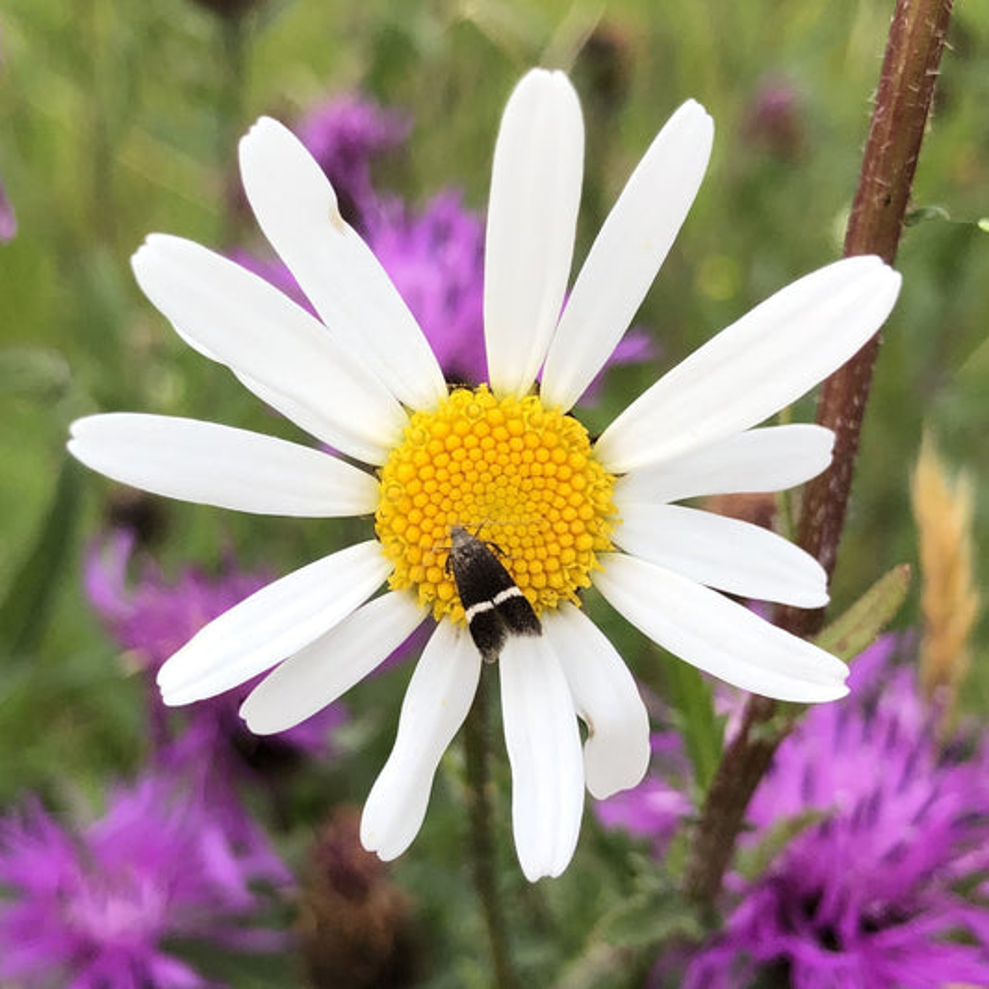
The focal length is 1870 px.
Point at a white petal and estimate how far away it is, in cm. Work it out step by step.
Position in the image: (529, 225)
Edges: (511, 392), (548, 73)
Apparent span = √((548 - 511)² + (392 - 73)²) = 321 px
True span ≈ 1.8 cm
Depth = focal length × true span / apparent span = 1870 × 1.8 / 321 = 10.5 cm
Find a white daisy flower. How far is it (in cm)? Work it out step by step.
Position in the image: (498, 466)
Edges: (80, 422), (815, 561)
Apparent span = √((815 - 80)² + (561 - 422)²) = 748 px
True span ≈ 4.1 cm
Depth = focal length × true span / apparent span = 1870 × 4.1 / 748 = 10.2 cm
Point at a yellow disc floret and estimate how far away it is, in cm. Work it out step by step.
Position in the image: (494, 498)
Edges: (381, 490), (613, 505)
Apparent span = √((613 - 381)² + (505 - 490)²) = 232 px
True span ≈ 1.3 cm
Depth = focal length × true span / apparent span = 1870 × 1.3 / 232 = 10.5 cm
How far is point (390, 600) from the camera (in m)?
0.107
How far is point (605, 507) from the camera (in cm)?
10.6
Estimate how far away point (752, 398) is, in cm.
10.0
